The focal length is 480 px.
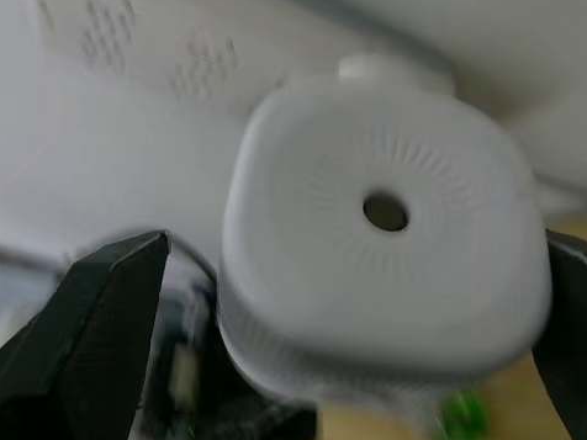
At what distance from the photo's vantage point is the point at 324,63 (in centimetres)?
19.5

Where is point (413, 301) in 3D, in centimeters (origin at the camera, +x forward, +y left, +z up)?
(7.9, -2.0, -1.3)

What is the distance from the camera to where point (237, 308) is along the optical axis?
7.8 cm

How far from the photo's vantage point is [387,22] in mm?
203

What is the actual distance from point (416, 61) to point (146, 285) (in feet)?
0.521

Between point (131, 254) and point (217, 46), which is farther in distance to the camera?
point (217, 46)

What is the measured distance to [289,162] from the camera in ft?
0.278

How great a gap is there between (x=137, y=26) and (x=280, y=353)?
0.514ft

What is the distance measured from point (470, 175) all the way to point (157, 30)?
5.76 inches

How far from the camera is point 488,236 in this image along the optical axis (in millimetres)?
84

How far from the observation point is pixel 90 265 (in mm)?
77

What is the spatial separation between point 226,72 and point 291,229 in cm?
14.6

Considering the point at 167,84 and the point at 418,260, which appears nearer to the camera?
the point at 418,260

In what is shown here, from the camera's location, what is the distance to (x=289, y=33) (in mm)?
181

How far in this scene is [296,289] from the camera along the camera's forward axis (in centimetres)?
7.6

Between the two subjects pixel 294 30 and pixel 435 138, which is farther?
pixel 294 30

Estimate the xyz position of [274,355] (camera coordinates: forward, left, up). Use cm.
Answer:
(7.7, 0.3, -2.1)
